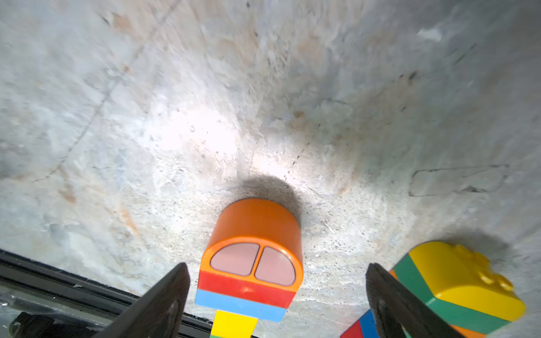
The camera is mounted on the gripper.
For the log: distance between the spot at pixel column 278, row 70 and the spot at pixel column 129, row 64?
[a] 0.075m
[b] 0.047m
a
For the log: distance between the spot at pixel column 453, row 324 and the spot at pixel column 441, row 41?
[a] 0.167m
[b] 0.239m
a
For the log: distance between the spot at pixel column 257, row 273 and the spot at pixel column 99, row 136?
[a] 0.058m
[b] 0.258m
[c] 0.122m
c
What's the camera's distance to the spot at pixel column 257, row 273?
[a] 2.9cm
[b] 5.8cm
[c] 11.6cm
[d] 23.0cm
c
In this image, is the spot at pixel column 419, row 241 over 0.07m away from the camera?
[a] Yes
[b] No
a
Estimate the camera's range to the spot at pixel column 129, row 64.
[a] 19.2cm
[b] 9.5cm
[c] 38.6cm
b
